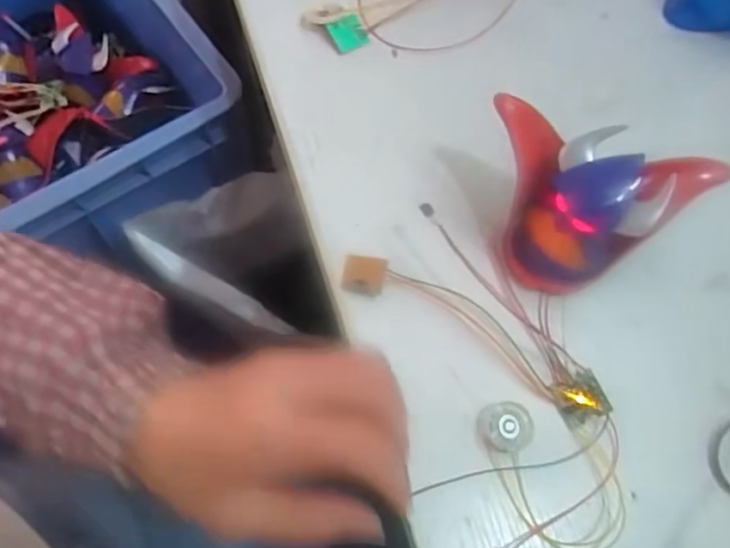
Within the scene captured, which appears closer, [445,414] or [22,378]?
[22,378]

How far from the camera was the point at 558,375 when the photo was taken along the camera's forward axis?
34.5 centimetres

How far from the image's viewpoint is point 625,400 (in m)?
0.344

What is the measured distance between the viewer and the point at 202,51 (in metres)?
0.522

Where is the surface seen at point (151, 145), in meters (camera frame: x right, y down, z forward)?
(-0.167, -0.101, 0.485)

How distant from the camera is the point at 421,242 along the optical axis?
0.374m

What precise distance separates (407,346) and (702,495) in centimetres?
17.3

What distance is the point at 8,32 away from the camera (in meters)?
0.617

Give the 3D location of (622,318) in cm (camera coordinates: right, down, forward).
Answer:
(14.9, 2.6, 35.9)

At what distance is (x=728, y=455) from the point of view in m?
0.334

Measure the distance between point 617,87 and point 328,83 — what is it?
0.659 feet

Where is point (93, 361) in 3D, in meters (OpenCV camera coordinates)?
(-0.121, 0.039, 0.276)

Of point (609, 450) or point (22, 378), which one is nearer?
point (22, 378)

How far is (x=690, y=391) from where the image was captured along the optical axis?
34.7cm

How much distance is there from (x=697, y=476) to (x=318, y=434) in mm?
223

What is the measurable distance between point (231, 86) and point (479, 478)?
1.187 feet

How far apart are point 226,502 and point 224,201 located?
340mm

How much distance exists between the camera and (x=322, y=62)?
42.4 cm

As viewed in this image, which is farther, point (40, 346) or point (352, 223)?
point (352, 223)

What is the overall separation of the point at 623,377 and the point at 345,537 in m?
0.188

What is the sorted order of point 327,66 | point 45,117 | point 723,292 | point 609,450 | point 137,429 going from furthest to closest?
point 45,117
point 327,66
point 723,292
point 609,450
point 137,429

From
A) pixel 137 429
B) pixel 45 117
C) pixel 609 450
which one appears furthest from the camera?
pixel 45 117

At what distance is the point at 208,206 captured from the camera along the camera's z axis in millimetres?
539
